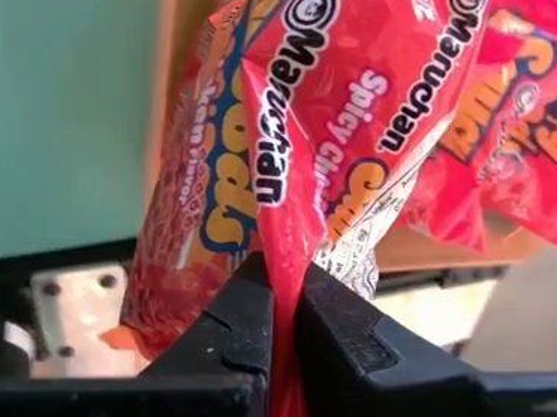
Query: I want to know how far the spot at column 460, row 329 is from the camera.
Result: The depth is 18.3 inches.
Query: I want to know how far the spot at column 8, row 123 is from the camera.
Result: The depth is 8.6 inches.
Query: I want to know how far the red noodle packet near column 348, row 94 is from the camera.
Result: The depth is 4.1 inches.
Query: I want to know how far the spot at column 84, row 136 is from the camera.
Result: The depth is 9.3 inches.
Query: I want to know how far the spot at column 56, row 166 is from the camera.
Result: The depth is 9.4 inches.
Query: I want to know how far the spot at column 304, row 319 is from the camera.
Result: The depth is 3.3 inches.
